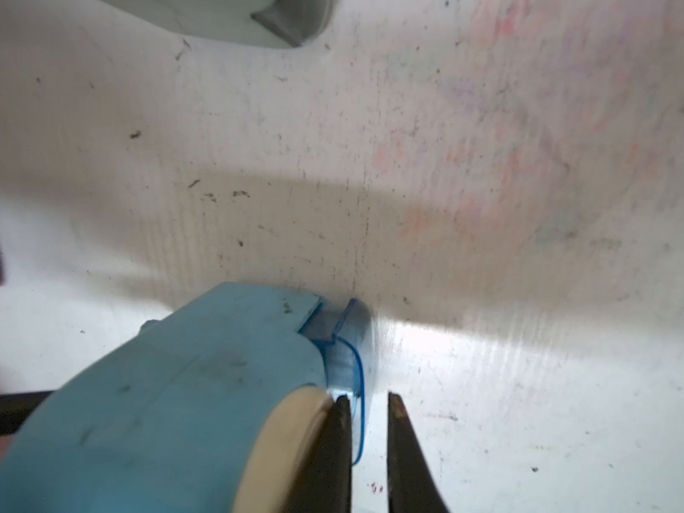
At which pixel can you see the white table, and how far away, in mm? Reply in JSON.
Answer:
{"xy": [529, 222], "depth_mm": 96}

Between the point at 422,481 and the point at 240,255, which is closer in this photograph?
the point at 422,481

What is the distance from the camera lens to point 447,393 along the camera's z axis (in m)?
0.124

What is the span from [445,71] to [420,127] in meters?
0.017

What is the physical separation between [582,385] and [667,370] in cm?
2.9

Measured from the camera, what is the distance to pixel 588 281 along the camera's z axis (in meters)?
0.096

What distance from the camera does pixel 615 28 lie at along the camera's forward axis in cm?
7.6

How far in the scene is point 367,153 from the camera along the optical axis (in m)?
0.103

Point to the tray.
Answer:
(347, 351)

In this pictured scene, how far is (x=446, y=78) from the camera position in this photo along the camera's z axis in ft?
0.297

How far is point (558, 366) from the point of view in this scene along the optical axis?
4.24 inches

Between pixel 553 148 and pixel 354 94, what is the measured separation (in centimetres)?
6.8

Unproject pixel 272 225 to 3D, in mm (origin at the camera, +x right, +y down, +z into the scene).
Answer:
(-28, -12, 121)

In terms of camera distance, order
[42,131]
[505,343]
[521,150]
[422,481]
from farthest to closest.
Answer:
1. [42,131]
2. [505,343]
3. [521,150]
4. [422,481]

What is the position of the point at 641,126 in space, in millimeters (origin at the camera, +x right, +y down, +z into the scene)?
(93, -37, 81)

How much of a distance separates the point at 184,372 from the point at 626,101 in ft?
0.489

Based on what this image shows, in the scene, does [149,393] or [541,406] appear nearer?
[149,393]

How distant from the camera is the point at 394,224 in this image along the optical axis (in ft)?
0.355

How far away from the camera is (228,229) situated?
12.6 centimetres
